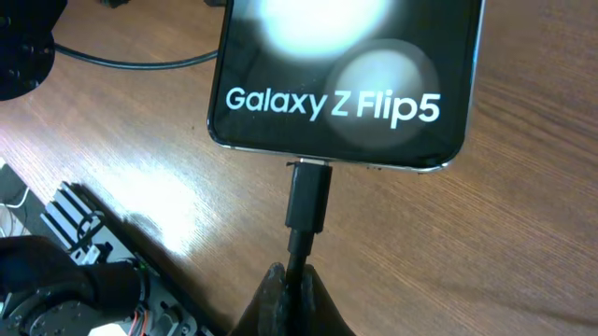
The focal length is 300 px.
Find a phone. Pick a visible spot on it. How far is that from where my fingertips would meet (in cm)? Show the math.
Where the fingertips would meet: at (295, 278), depth ≈ 9.5 cm
Phone: at (346, 75), depth ≈ 8.2 cm
Forward = object depth - fingertip depth = 8.2 - 9.5 = -1.3 cm
Right of the fingertips ≈ 1.4 cm
Down from the fingertips ≈ -6.0 cm
Total distance = √(forward² + right² + down²) = √((-1.3)² + 1.4² + (-6.0)²) = 6.3 cm
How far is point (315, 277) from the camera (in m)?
0.081
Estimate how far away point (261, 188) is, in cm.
35.1
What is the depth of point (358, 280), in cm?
29.6
